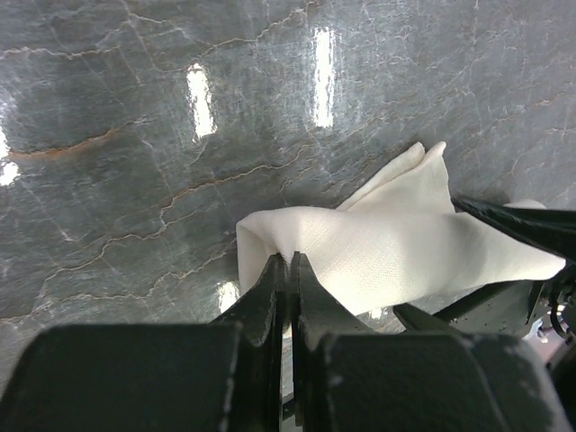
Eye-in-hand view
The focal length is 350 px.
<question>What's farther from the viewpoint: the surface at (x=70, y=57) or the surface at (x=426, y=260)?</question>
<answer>The surface at (x=426, y=260), it's more distant.</answer>
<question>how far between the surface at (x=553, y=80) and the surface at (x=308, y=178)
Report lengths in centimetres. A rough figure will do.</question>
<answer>I get 22 cm.</answer>
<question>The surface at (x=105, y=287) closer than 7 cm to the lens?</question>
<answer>no</answer>
